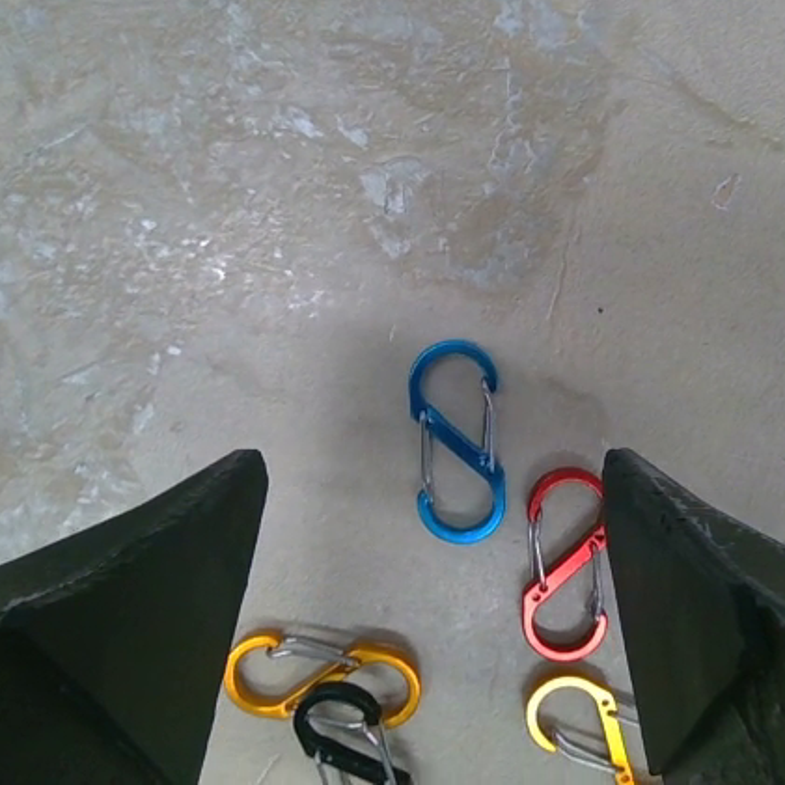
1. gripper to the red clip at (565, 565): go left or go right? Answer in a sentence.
In the photo, the red clip at (565, 565) is found to the right of the gripper.
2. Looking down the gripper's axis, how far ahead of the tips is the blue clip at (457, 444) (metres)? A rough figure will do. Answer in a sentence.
Along where the gripper points, the separation between its tips and the blue clip at (457, 444) is 0.02 m.
